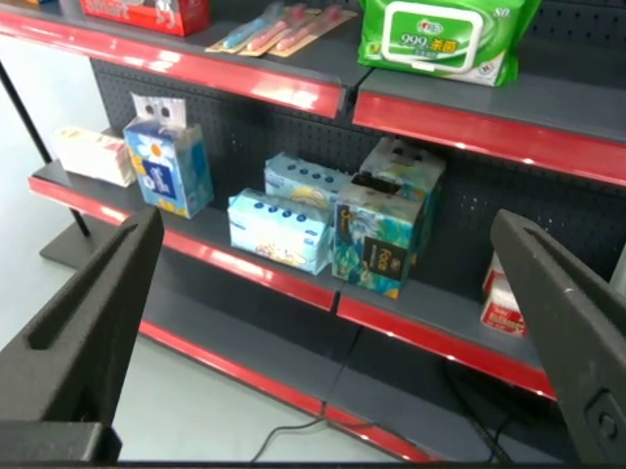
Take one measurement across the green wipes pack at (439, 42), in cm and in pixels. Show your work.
Physical size: about 18.7 cm
Edges: (361, 42), (517, 42)
Size in the image = 517 - 361 = 156 px
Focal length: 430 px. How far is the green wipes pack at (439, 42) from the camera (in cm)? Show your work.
Distance = focal length * physical size / size in the image = 430 * 18.7 / 156 = 51.5 cm
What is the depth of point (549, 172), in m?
0.766
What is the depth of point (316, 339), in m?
1.132
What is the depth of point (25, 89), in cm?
232.0
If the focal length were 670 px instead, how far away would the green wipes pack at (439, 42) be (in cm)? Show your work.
Distance = focal length * physical size / size in the image = 670 * 18.7 / 156 = 80.3 cm
